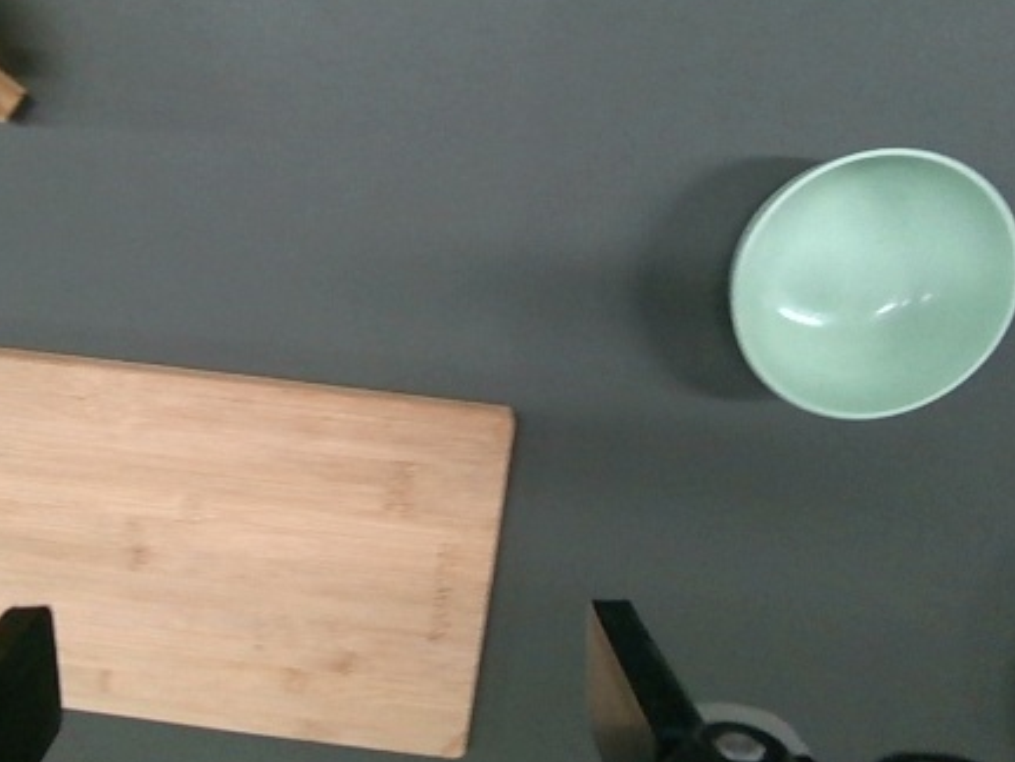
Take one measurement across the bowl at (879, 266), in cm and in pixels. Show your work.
Real size ≈ 13.2 cm
Edges: (877, 151), (877, 417)
Size in the image = 417 − 151 = 266 px
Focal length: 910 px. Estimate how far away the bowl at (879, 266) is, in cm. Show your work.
Distance = focal length × real size ÷ size in the image = 910 × 13.2 ÷ 266 = 45.2 cm
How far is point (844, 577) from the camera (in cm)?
53.8
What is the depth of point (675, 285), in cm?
49.7
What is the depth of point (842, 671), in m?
0.555
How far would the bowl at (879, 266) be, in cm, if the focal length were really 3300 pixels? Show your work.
Distance = focal length × real size ÷ size in the image = 3300 × 13.2 ÷ 266 = 163.8 cm
